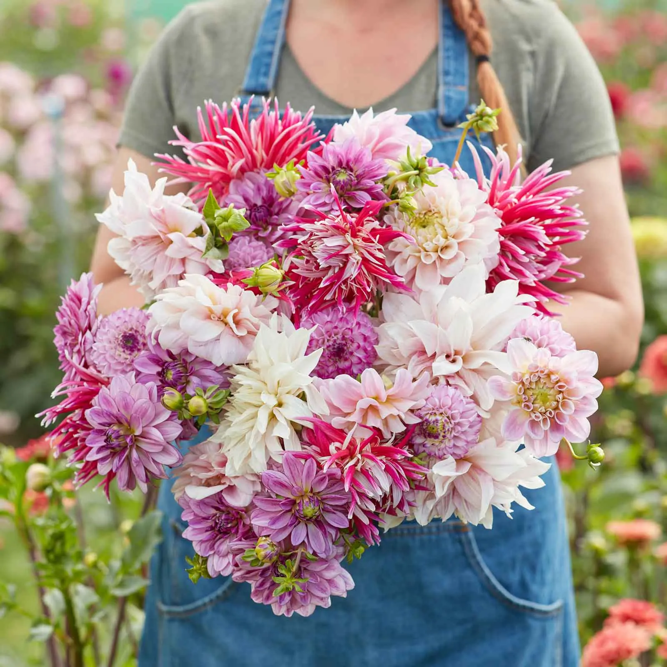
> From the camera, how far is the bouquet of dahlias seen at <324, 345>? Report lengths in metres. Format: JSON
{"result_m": 1.009}
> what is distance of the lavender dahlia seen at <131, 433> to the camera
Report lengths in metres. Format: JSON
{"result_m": 1.011}
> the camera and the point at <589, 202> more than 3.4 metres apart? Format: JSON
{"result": false}
